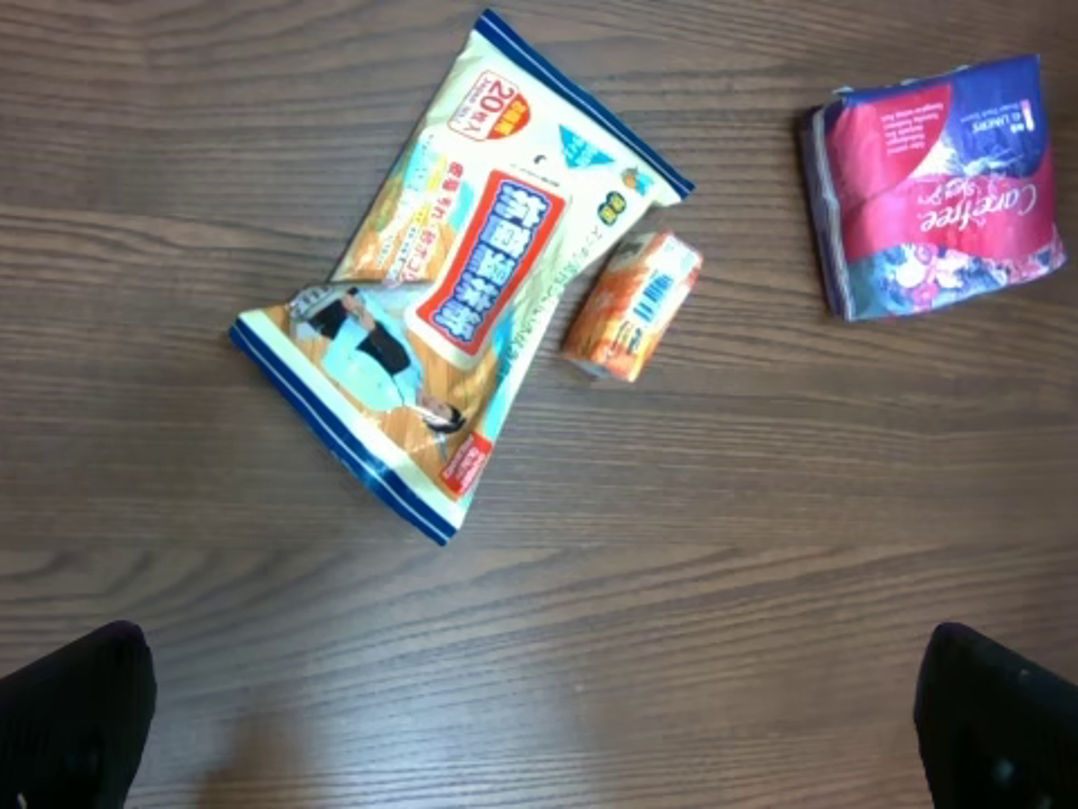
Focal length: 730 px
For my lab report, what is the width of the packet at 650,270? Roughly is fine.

Close to 4 cm.

